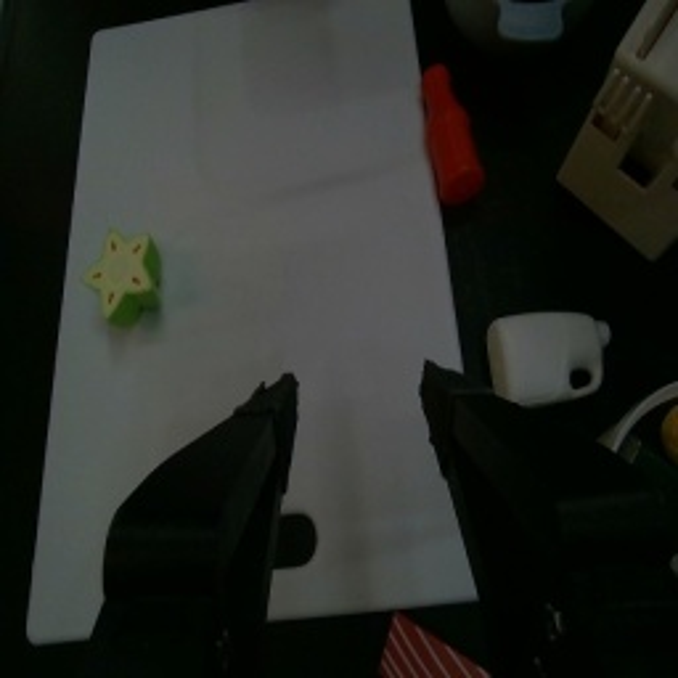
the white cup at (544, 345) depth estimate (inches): 9
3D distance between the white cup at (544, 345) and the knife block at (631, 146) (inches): 4
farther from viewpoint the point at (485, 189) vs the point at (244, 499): point at (485, 189)
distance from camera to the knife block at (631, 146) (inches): 10
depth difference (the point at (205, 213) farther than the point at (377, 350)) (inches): 2
